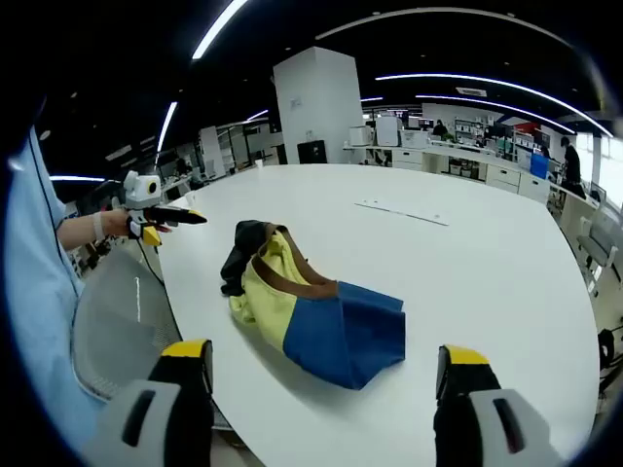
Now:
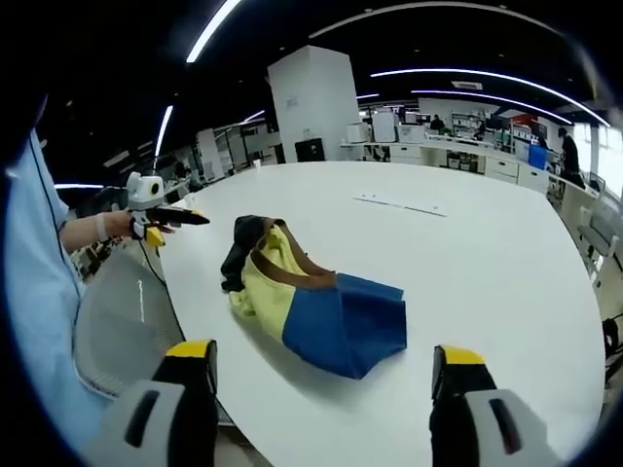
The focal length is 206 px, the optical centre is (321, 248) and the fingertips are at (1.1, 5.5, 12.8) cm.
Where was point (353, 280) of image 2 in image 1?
[355, 290]
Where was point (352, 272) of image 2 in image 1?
[354, 281]
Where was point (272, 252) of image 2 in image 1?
[273, 259]
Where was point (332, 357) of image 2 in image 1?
[332, 367]
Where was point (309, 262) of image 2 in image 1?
[310, 270]
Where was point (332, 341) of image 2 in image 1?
[332, 352]
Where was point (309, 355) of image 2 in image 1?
[309, 365]
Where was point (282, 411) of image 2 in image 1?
[282, 418]
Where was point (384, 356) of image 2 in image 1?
[383, 367]
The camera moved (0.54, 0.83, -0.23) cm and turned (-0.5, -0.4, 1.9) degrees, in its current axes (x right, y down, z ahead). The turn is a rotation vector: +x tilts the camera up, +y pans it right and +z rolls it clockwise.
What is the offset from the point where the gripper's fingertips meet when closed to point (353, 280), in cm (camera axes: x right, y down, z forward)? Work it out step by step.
In image 1: (355, 290)
Lens distortion: small
Corrected for the turn = (355, 290) rotated by (0.5, 0.4, -1.9) degrees = (358, 287)
Parallax in y = 287 - 280 = 7 px, too small to triangulate
Depth ≈ 26.6 cm
Right of the camera = (x - centre x) * depth / focal length = (353 - 321) * 26.6 / 206 = 4.1 cm
Down from the camera = (y - centre y) * depth / focal length = (280 - 248) * 26.6 / 206 = 4.1 cm
Offset = (right, down, depth) - fingertips = (4.1, 4.1, 26.6) - (1.1, 5.5, 12.8) = (3.0, -1.4, 13.8) cm
Between the fingers? no
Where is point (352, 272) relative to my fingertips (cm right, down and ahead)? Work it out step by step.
In image 1: (354, 281)
Lens distortion: small
Corrected for the turn = (354, 281) rotated by (0.5, 0.4, -1.9) degrees = (356, 278)
Parallax in y = 278 - 272 = 6 px, too small to triangulate
Depth ≈ 33.2 cm
Right of the camera = (x - centre x) * depth / focal length = (352 - 321) * 33.2 / 206 = 5.0 cm
Down from the camera = (y - centre y) * depth / focal length = (272 - 248) * 33.2 / 206 = 3.9 cm
Offset = (right, down, depth) - fingertips = (5.0, 3.9, 33.2) - (1.1, 5.5, 12.8) = (3.9, -1.6, 20.4) cm
Between the fingers? no
